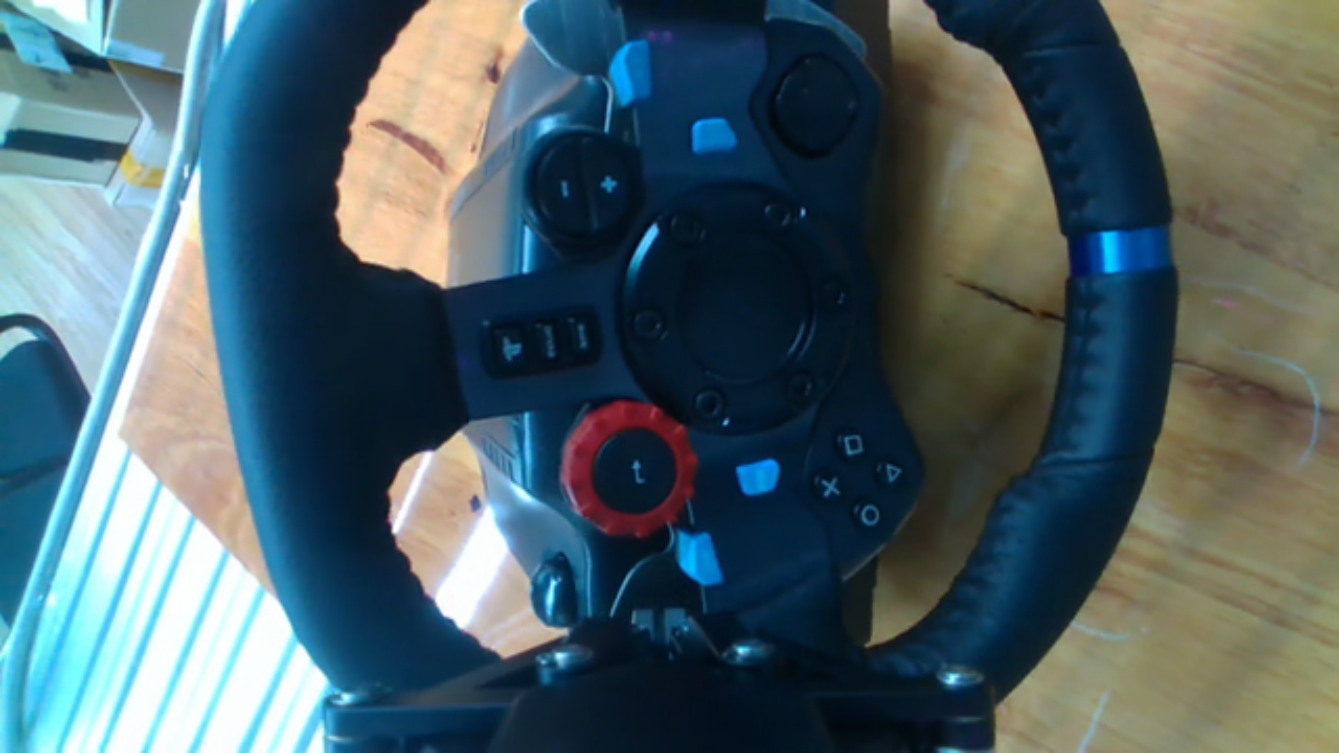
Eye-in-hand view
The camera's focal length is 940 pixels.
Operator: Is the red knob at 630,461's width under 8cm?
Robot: yes
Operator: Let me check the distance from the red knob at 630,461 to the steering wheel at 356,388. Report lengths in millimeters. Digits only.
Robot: 73
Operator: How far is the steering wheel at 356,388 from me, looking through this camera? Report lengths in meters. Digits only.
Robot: 0.22
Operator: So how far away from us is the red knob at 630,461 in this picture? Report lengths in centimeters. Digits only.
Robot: 25
